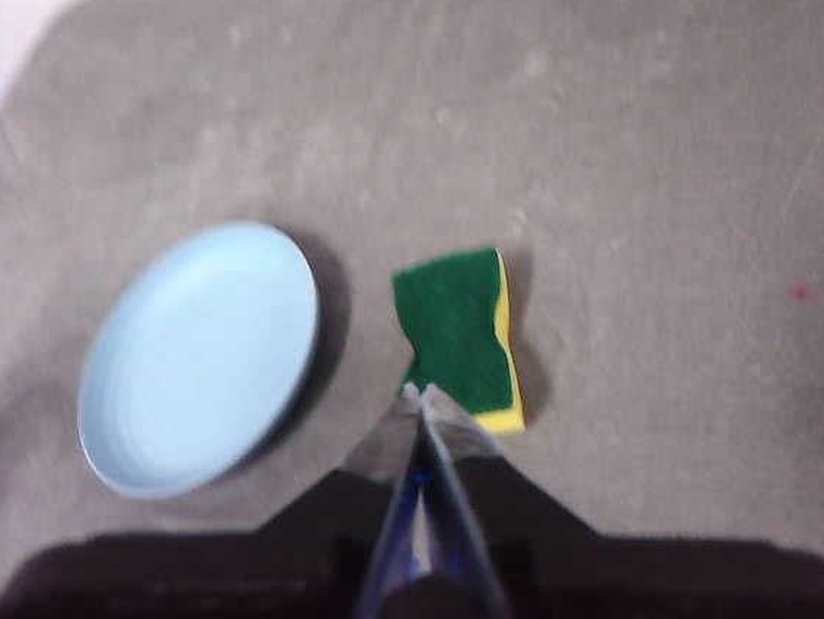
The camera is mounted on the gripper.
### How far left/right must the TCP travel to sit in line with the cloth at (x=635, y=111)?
right by 13.4 centimeters

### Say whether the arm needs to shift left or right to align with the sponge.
right

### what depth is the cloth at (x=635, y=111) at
41.2 centimeters

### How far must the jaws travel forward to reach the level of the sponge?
22.3 centimeters

